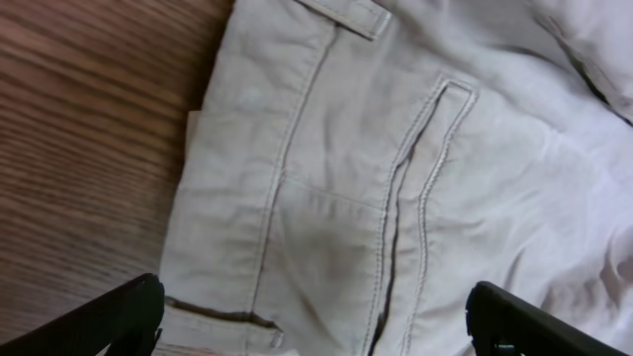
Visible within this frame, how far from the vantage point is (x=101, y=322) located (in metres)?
0.069

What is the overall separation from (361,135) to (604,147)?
0.645ft

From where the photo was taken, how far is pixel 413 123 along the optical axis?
0.600ft

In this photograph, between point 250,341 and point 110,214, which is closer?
point 110,214

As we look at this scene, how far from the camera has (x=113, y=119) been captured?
5.64 inches

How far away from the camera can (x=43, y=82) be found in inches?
5.28

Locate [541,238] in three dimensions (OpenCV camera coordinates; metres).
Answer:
(0.162, 0.043, 0.230)

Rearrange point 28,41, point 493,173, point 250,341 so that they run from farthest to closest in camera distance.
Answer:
1. point 493,173
2. point 250,341
3. point 28,41

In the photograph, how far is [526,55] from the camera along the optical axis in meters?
0.202

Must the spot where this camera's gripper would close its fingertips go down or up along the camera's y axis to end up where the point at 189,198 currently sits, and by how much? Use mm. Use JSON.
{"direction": "up", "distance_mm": 24}

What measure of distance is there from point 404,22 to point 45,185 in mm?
191

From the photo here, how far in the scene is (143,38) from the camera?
0.143 meters

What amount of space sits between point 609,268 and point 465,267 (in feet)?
0.480

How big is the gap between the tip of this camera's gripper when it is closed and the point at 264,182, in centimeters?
8.0

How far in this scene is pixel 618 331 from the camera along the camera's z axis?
262mm

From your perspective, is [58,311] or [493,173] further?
[493,173]

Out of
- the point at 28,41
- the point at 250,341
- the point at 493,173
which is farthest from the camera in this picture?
the point at 493,173

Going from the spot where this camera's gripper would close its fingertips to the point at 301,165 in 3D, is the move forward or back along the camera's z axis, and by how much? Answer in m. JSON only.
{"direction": "forward", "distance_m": 0.073}

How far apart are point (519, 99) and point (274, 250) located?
180mm

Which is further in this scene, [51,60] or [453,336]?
[453,336]

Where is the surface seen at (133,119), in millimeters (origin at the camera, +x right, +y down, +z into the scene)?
(-84, -27, 145)

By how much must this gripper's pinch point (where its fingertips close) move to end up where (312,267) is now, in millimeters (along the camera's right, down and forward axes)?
(-2, 16, 84)

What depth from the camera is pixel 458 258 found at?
207 millimetres

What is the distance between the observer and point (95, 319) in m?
0.067

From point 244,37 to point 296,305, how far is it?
142mm

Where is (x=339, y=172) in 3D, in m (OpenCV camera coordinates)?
(0.012, -0.003, 0.175)

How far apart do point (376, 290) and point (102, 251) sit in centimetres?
14.5
